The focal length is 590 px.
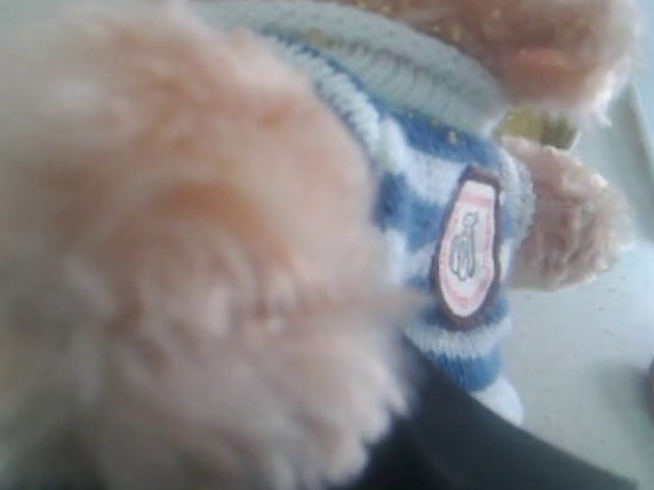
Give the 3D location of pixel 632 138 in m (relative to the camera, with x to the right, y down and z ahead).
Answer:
(0.236, -0.083, 0.467)

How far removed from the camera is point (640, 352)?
40.3 centimetres

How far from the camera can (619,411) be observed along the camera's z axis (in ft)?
1.24

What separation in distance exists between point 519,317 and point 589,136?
16.5 cm

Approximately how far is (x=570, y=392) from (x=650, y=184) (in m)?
0.19

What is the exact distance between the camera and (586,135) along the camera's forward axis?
0.44 meters

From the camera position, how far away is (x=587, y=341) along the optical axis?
0.39m

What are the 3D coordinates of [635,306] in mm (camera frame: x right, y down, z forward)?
(207, 41, 415)

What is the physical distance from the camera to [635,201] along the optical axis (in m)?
0.45

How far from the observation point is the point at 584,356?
380mm

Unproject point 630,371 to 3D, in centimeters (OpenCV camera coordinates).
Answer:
(19.2, 8.0, 39.3)

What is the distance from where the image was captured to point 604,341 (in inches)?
15.41

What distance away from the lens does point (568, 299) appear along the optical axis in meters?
0.39

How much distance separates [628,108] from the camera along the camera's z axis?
474mm
